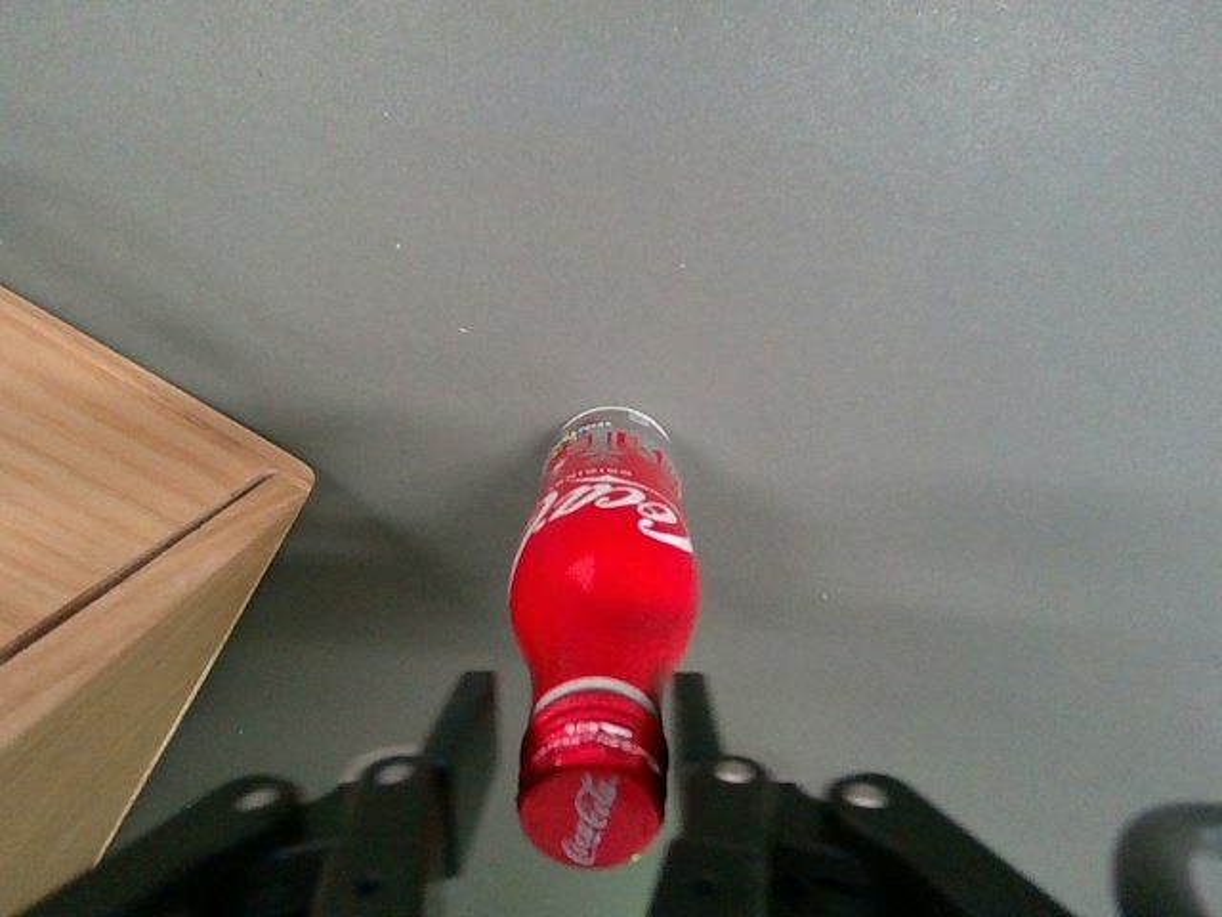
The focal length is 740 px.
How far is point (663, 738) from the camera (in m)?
0.14
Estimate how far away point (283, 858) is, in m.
0.10
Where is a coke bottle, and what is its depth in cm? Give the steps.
Position in the image: (602, 593)
Edges: (516, 638), (690, 638)
Apparent span = 690 - 516 = 174 px
Real span ≈ 4.3 cm
Distance = focal length · real span / apparent span = 740 · 4.3 / 174 = 18.3 cm
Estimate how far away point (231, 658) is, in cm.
33.1
